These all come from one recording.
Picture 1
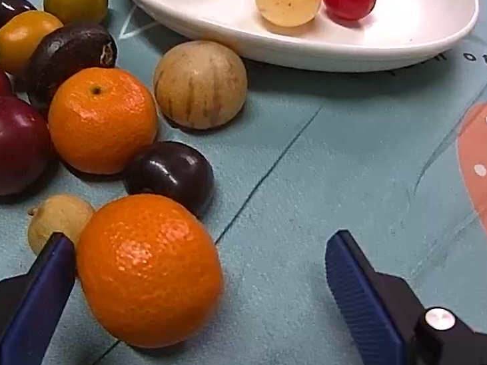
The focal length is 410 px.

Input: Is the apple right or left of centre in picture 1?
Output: left
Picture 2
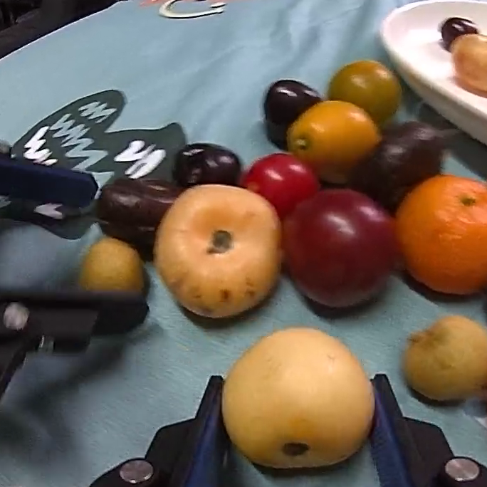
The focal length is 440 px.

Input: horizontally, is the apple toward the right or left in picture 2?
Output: right
